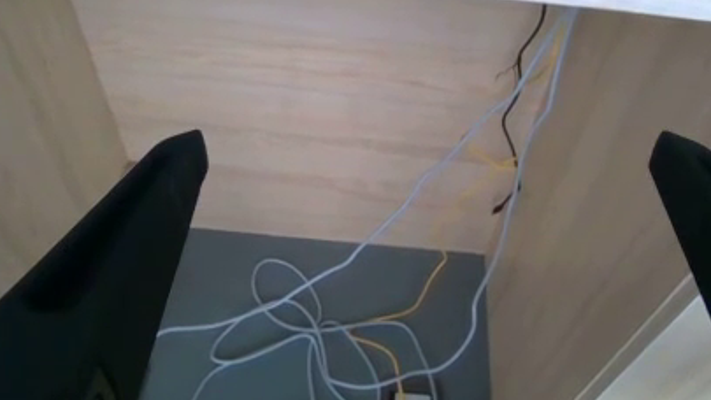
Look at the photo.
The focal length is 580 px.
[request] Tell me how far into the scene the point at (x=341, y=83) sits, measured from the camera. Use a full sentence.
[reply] The range from the camera to the point at (x=341, y=83) is 951 millimetres.
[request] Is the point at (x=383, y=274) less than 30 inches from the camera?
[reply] no
